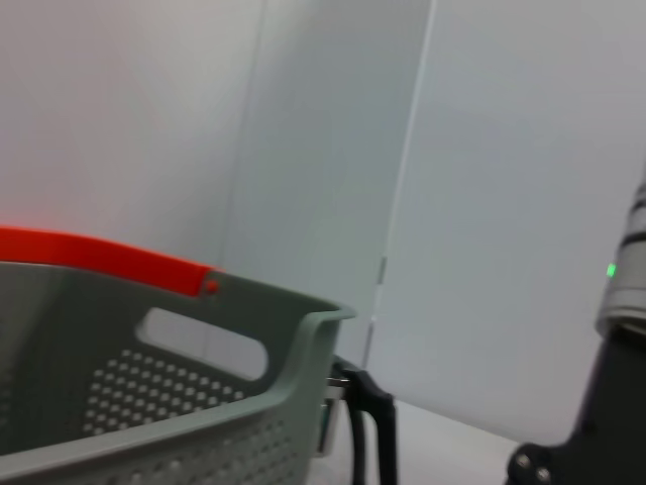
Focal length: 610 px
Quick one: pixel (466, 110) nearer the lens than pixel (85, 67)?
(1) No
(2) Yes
(1) No
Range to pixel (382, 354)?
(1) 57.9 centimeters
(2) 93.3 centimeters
(2) 93.3 centimeters
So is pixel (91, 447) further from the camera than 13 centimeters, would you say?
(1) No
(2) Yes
(2) Yes
